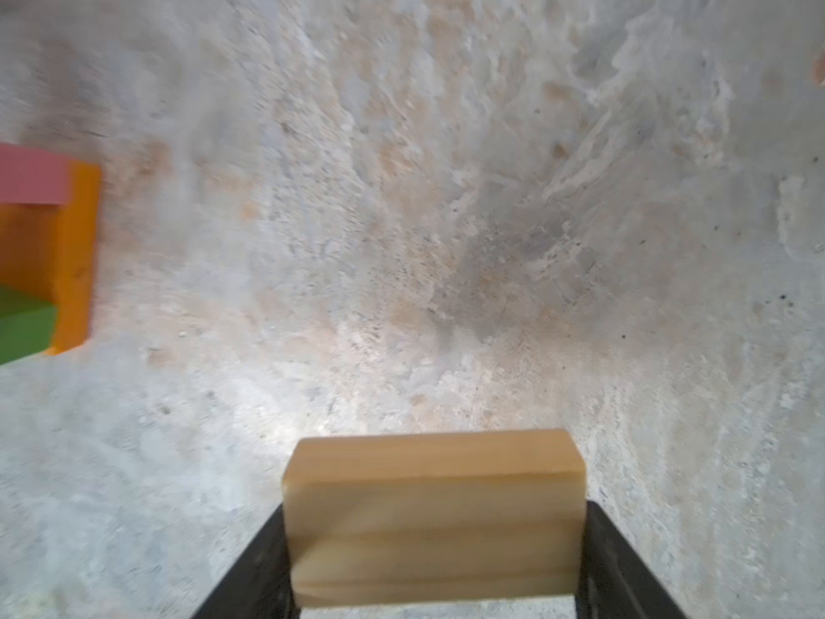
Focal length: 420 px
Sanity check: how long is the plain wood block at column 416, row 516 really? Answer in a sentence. Along its longest axis, the plain wood block at column 416, row 516 measures 5.8 centimetres.
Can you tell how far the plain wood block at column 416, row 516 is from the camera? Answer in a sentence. The range from the camera to the plain wood block at column 416, row 516 is 8.2 centimetres.
